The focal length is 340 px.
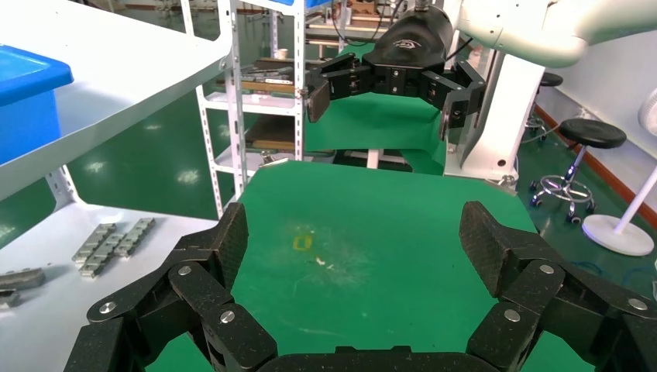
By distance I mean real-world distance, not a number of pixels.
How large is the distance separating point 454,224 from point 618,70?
352.5cm

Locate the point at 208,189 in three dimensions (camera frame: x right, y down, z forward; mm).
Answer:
(-883, -5, 2454)

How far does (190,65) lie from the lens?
544 millimetres

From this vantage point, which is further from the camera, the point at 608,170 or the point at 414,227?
the point at 608,170

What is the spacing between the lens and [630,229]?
2384mm

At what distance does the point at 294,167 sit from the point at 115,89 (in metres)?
0.46

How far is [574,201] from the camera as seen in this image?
8.507ft

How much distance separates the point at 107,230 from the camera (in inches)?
29.85

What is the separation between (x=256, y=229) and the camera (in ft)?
2.14

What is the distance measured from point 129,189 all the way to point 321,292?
234.7 centimetres

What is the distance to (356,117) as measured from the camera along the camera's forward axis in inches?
61.54

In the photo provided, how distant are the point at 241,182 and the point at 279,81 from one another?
1.11m

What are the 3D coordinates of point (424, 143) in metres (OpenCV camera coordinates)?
(0.441, -0.216, 1.566)

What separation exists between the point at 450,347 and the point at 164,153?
9.362 feet

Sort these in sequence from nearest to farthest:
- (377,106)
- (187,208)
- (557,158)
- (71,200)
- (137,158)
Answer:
1. (71,200)
2. (377,106)
3. (187,208)
4. (137,158)
5. (557,158)

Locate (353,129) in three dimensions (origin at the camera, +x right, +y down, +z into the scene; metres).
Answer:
(0.116, -0.291, 1.603)

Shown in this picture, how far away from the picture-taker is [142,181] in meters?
2.49

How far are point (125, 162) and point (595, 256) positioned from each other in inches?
137.00

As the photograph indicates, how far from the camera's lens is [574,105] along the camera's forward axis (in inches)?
144.14

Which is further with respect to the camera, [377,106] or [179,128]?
[179,128]

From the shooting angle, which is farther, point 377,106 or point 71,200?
point 377,106

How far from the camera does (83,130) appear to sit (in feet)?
1.04

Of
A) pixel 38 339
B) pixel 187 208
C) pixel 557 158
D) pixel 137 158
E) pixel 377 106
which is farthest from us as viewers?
pixel 557 158
